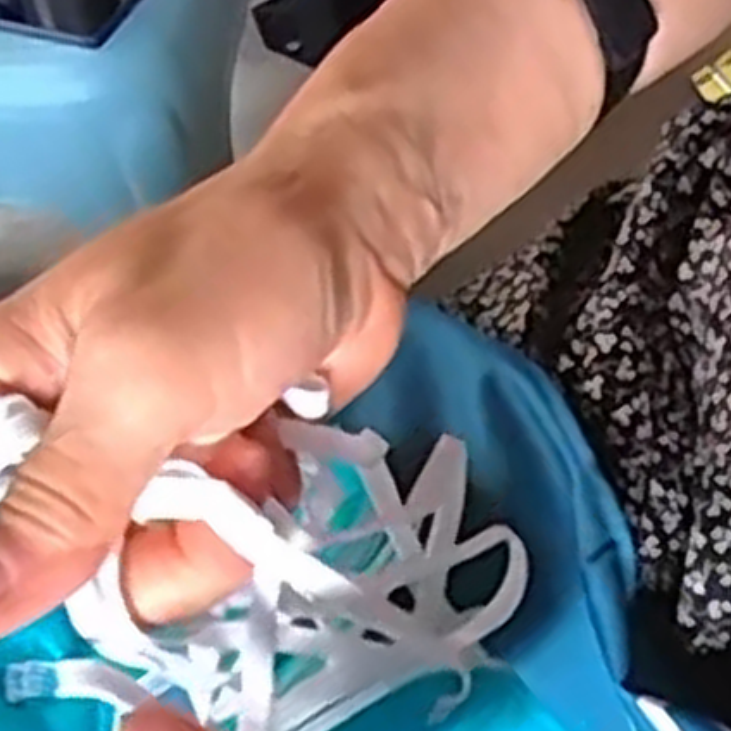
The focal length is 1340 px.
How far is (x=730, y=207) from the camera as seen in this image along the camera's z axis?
454 millimetres

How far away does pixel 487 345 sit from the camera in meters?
0.45

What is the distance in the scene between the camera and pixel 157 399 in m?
0.26

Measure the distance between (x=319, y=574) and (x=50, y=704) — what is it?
57 millimetres

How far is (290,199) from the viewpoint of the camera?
0.907 ft

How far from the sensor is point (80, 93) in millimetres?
855

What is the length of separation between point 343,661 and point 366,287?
9.1 centimetres

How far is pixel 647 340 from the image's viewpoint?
0.45 metres

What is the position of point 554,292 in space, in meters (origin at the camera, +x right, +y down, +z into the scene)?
(0.070, -0.027, 0.493)

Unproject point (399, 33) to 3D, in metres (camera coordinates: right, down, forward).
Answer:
(0.008, -0.079, 0.316)

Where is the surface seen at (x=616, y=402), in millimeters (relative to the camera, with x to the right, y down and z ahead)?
(83, 12, 442)

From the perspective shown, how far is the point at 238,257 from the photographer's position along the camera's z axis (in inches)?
10.48

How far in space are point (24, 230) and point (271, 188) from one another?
36.02 inches

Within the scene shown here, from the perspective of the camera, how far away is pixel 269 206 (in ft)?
0.90

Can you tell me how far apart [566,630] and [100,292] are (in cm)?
22.2

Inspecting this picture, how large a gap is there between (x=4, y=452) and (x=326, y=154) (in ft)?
0.29

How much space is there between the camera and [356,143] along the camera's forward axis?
29.2cm
